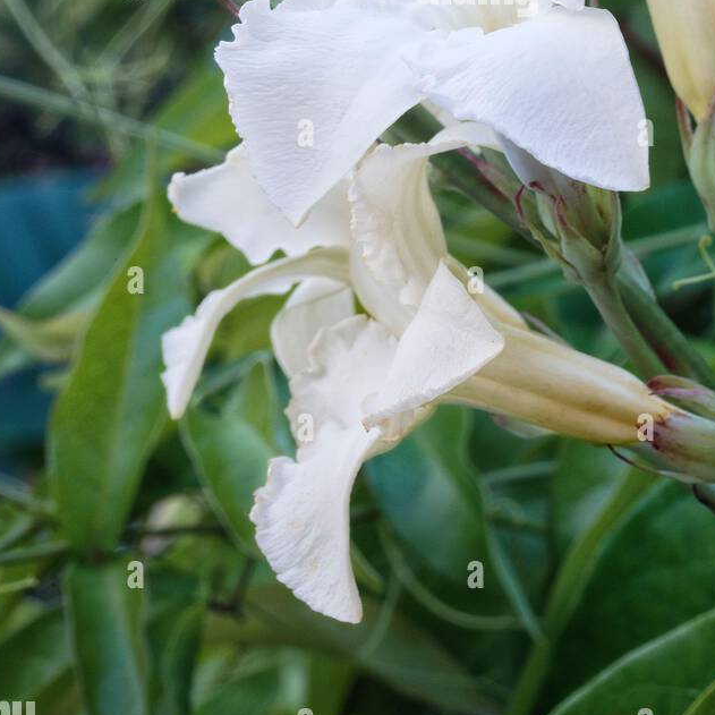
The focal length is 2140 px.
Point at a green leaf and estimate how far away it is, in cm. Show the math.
Location: (119, 386)
Endpoints: (75, 547), (163, 201)
Size in pixels = sqrt((163 - 75)**2 + (547 - 201)**2) = 357 px
Real size ~ 6.4 cm
Depth = focal length * real size / size in pixels = 2140 * 6.4 / 357 = 38.4 cm
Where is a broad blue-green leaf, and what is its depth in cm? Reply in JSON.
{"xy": [698, 658], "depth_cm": 32.2}
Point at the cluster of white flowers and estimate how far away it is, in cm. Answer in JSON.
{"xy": [365, 34], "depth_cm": 24.7}
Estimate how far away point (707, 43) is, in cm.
29.3
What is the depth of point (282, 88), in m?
0.24
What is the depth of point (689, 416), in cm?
26.5
